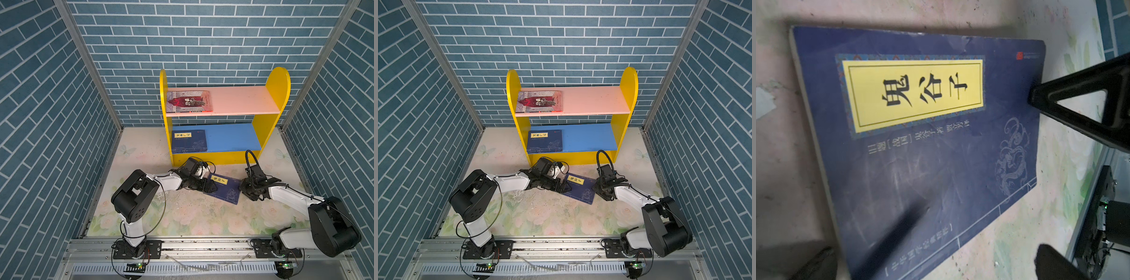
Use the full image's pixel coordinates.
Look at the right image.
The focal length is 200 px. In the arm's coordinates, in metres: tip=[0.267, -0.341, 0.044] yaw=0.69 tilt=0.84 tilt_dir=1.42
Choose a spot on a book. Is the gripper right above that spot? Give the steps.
Book: pixel (920, 142)
Going straight down, the gripper lands at: (905, 238)
Offset right in the picture: about 0.007 m
Offset up in the picture: about 0.049 m
Picture right, in the arm's axes = (cos(yaw), sin(yaw)) = (cos(0.69), sin(0.69)) = (0.771, 0.637)
Picture up, in the arm's axes = (-sin(yaw), cos(yaw)) = (-0.637, 0.771)
Move = offset right * picture right + offset up * picture up = 0.007 * (0.771, 0.637) + 0.049 * (-0.637, 0.771) = (-0.026, 0.042) m
Target = tip + move = (0.267, -0.341) + (-0.026, 0.042) = (0.241, -0.299) m
Distance to move = sqrt((-0.026)^2 + 0.042^2) = 0.049 m
Lined up (within 0.02 m)? 0.049 >= 0.02, so no
